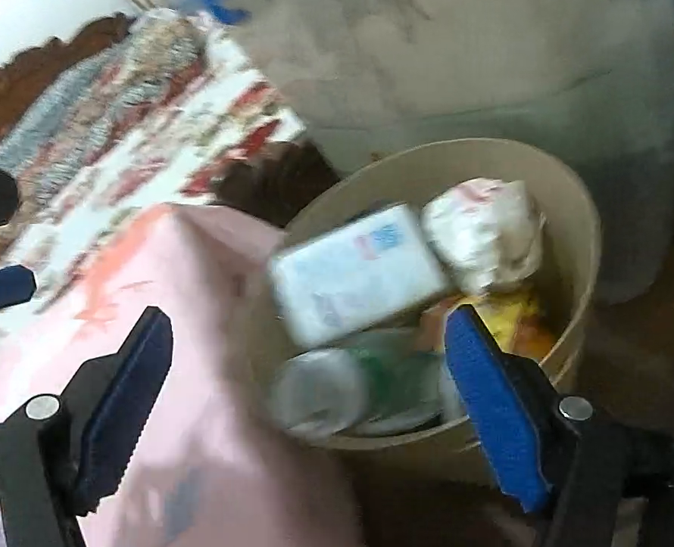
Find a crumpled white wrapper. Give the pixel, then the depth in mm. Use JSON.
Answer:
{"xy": [486, 231], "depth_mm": 263}

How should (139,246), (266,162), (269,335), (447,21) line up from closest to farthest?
(447,21) < (269,335) < (139,246) < (266,162)

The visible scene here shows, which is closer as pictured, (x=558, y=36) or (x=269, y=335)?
(x=558, y=36)

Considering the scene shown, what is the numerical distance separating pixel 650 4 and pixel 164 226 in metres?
0.447

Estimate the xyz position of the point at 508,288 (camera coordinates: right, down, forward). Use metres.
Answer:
(0.100, 0.011, 0.260)

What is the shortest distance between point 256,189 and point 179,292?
0.829 feet

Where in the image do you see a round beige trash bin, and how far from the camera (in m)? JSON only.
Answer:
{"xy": [584, 247], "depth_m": 0.208}

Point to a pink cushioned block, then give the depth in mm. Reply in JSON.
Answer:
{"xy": [234, 473], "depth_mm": 192}

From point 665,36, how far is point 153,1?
2.257 metres

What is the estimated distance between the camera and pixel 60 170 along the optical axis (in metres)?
1.268

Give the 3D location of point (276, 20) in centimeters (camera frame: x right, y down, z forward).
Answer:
(-4.9, -20.8, 34.4)

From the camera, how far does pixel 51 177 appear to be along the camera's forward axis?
49.53 inches

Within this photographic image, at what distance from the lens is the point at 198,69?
131.0cm

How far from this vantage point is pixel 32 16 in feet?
5.593

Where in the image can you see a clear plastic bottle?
(322, 385)

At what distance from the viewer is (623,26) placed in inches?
7.31

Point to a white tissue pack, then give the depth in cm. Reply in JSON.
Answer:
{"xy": [357, 271], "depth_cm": 27.8}

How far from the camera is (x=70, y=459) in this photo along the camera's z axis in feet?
0.216

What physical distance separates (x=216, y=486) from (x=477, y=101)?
268 millimetres

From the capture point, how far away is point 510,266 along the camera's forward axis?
25.6cm

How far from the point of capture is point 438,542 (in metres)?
0.286

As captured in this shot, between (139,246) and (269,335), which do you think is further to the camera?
(139,246)
